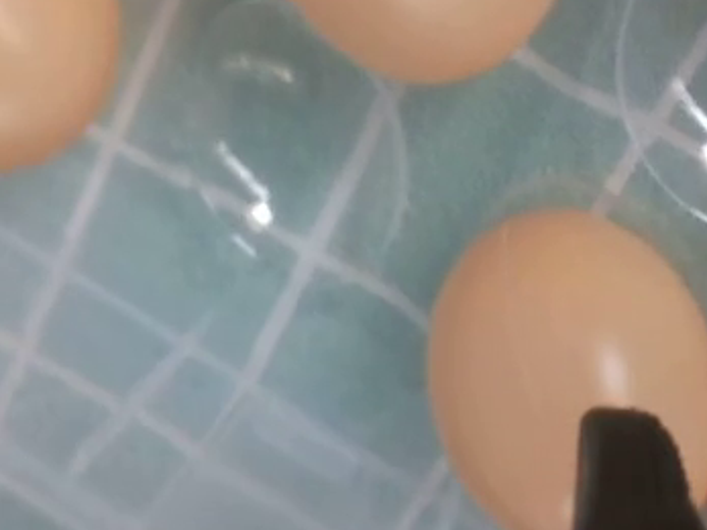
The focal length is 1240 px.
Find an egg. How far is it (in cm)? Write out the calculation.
Pixel: (559, 345)
Edges: (435, 411), (704, 309)
Apparent size = sqrt((704 - 435)^2 + (411 - 309)^2) = 288 px
Real size: about 4.1 cm
Depth = focal length * real size / apparent size = 1240 * 4.1 / 288 = 17.7 cm
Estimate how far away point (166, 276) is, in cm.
21.4
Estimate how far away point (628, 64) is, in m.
0.185
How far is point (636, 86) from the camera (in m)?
0.185
